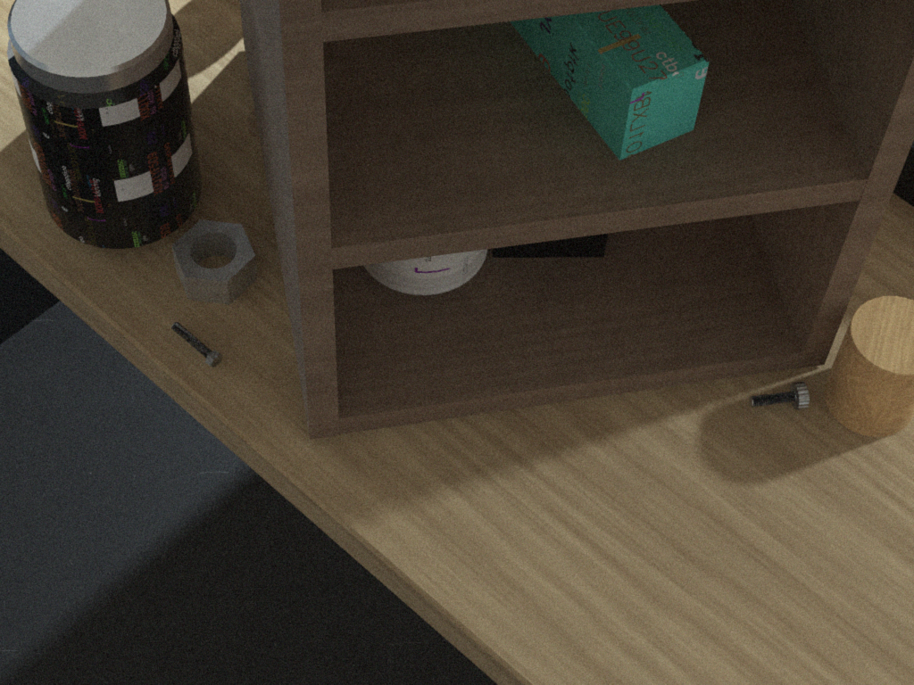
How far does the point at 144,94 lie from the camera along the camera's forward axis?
79.2 cm

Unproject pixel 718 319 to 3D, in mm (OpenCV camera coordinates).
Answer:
(136, -12, 850)

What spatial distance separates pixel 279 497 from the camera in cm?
158.3

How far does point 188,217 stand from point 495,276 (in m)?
0.171

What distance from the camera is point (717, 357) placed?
32.92 inches

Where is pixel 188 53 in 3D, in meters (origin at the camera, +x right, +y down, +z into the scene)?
(-0.158, -0.171, 0.967)

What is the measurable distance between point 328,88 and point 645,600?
282 mm

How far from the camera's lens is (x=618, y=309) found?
2.792 ft

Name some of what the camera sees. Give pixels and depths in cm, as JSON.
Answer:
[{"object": "bolt", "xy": [198, 345], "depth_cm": 84.2}, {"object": "jar", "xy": [107, 116], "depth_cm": 79.2}]

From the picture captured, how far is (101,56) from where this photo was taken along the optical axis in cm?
77.8

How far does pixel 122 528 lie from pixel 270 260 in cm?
74.3

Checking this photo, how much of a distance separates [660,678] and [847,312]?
9.43 inches

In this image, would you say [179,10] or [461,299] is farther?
[179,10]

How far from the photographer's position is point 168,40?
79.5 centimetres

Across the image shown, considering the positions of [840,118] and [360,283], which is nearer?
[840,118]

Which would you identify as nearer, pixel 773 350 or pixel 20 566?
pixel 773 350

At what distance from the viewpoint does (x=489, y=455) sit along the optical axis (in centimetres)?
81.8

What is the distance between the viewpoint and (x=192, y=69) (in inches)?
37.78
